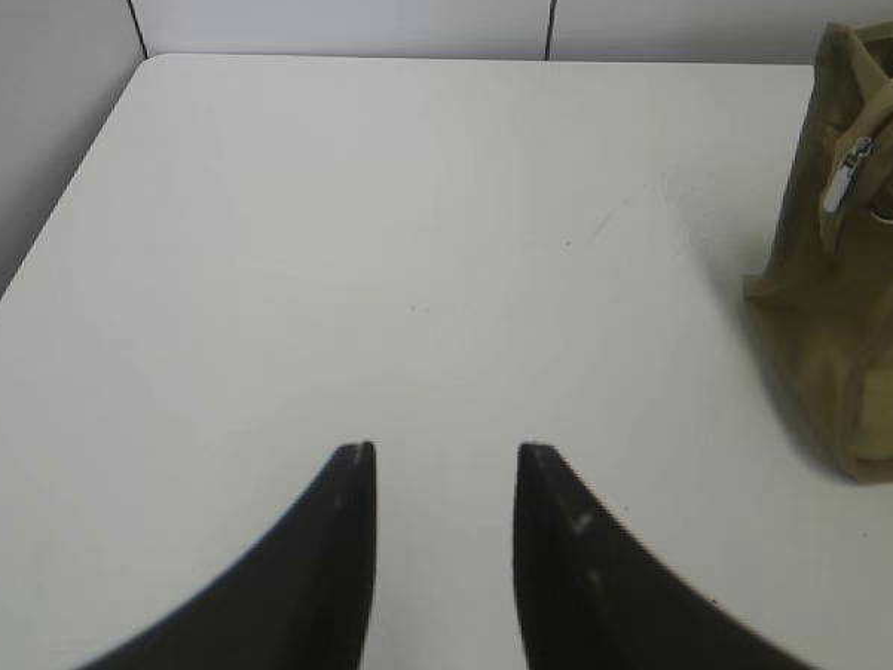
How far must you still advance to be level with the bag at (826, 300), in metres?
0.294 metres
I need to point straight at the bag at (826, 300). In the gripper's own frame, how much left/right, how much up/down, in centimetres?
right by 22.1 centimetres and down by 7.4 centimetres
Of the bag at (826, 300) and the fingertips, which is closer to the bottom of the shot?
the fingertips
